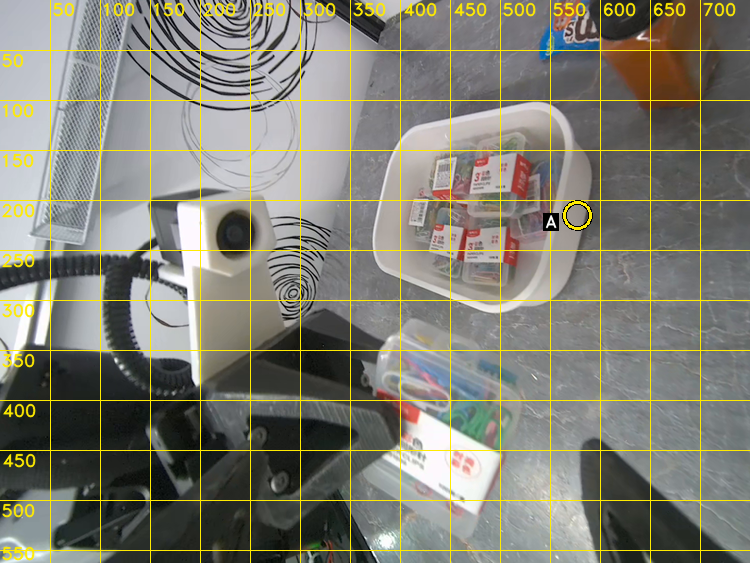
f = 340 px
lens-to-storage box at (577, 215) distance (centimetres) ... 27.1
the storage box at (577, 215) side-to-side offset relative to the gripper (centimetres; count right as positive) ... 12.0
